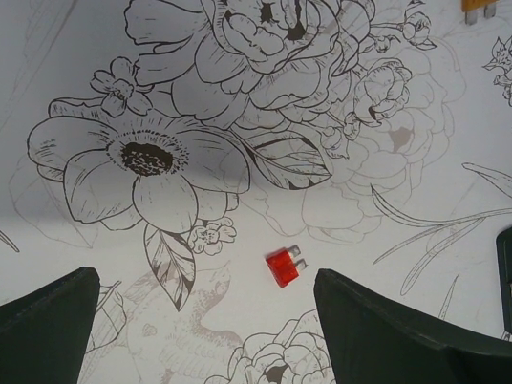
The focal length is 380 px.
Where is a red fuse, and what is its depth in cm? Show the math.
Location: (284, 267)
Edges: (272, 273), (301, 258)
Size in pixels = sqrt((301 - 272)^2 + (273 - 258)^2) = 33 px
Real size: about 1.9 cm
Distance = focal length * real size / size in pixels = 380 * 1.9 / 33 = 21.9 cm
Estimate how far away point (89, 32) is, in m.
0.149
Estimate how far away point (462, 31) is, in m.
0.178
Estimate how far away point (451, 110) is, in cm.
19.2
